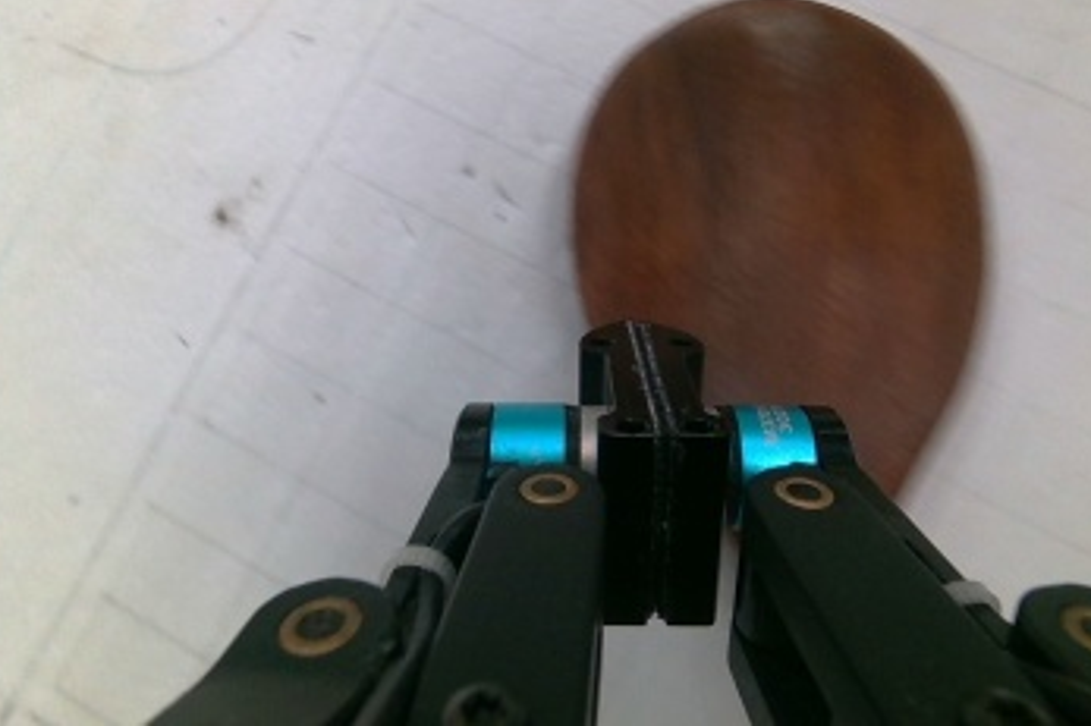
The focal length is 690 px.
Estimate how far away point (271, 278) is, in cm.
13.9
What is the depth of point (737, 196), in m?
0.117
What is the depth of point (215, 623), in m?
0.132
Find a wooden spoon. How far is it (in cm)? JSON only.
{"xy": [778, 196], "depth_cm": 11.6}
